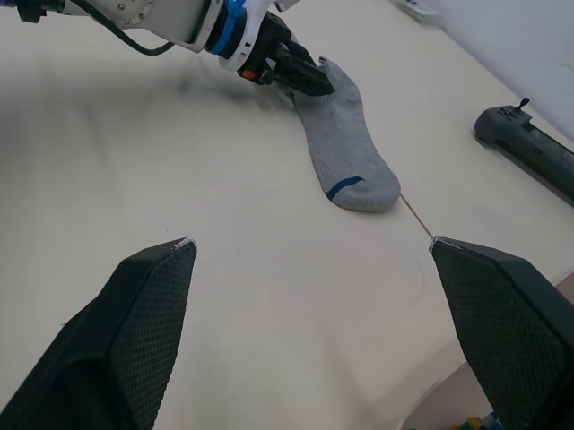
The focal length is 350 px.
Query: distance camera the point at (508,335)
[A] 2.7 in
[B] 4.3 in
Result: A
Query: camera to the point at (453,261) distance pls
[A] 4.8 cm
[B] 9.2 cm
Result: B
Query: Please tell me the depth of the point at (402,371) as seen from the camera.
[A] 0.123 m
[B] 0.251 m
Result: B
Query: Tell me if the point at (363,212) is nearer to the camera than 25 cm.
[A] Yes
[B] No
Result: B
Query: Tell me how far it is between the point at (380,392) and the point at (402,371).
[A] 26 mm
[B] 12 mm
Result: A
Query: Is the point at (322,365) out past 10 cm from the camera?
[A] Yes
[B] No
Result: A
